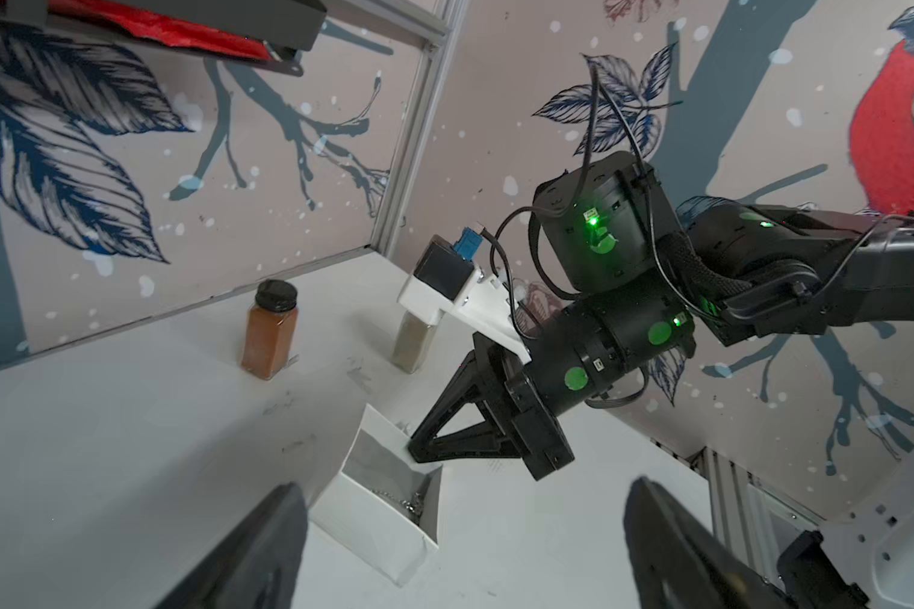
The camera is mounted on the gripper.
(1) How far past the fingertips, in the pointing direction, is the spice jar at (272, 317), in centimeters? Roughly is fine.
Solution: It's 31 centimeters.
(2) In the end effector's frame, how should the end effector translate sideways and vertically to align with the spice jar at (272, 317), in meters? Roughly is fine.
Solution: It's 0.21 meters to the left and 0.16 meters down in the gripper's frame.
